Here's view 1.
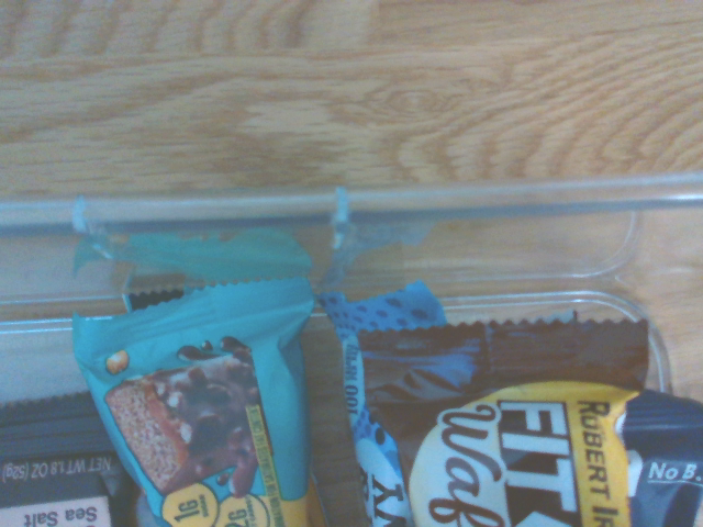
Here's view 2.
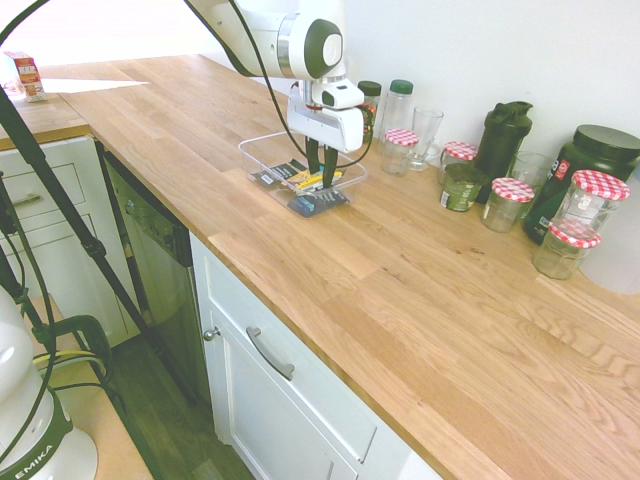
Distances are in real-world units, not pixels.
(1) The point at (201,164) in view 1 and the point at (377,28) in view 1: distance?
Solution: roughly 61mm
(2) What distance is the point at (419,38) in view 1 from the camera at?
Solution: roughly 187mm
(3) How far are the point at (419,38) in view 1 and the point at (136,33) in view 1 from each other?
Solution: roughly 77mm
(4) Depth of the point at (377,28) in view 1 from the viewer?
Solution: roughly 186mm
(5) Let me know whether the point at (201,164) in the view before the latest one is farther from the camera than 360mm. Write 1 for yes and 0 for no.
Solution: 0
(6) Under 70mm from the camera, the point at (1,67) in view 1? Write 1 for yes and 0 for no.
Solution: 0
